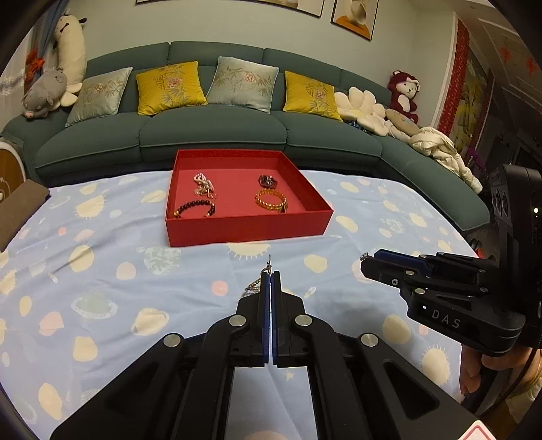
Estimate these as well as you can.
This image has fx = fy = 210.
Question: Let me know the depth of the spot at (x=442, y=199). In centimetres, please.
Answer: About 80.2 centimetres.

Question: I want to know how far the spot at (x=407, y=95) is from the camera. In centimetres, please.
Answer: About 157.3 centimetres.

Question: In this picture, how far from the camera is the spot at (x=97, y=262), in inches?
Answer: About 8.3 inches.

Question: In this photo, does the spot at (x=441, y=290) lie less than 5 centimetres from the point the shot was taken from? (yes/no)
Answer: No.

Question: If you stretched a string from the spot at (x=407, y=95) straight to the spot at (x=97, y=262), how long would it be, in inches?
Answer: About 103.3 inches.

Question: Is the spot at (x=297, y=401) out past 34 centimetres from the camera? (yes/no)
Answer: No.

